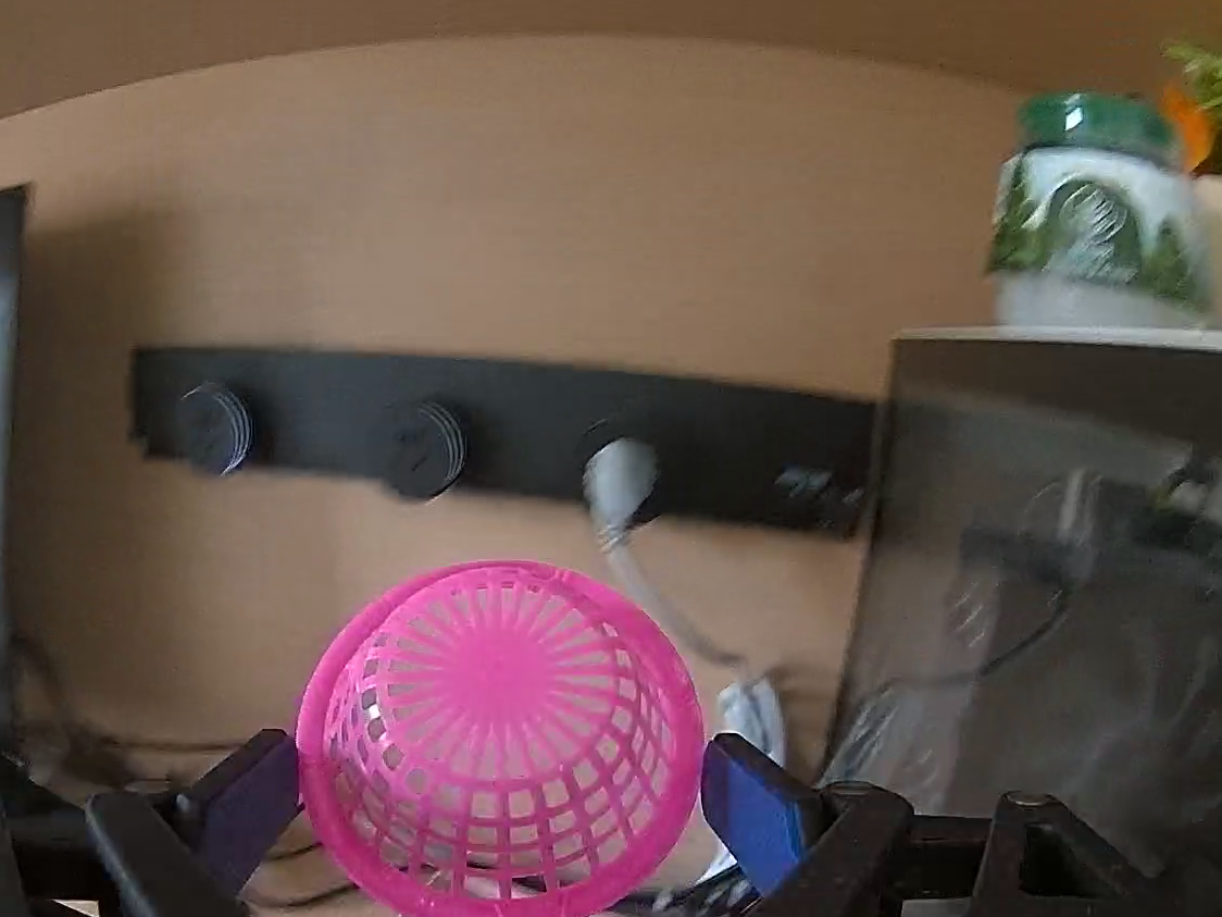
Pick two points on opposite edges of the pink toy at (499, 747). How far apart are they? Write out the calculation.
Real size ~ 6.9 cm
Opposite edges: (399, 911), (600, 585)
Apparent size = sqrt((600 - 399)**2 + (911 - 585)**2) = 383 px
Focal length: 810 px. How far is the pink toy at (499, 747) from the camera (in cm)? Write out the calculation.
Depth = focal length * real size / apparent size = 810 * 6.9 / 383 = 14.6 cm
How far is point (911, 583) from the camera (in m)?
0.304
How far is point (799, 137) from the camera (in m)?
0.389
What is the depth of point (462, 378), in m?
0.470
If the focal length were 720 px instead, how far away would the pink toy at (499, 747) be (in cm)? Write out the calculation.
Depth = focal length * real size / apparent size = 720 * 6.9 / 383 = 13.0 cm
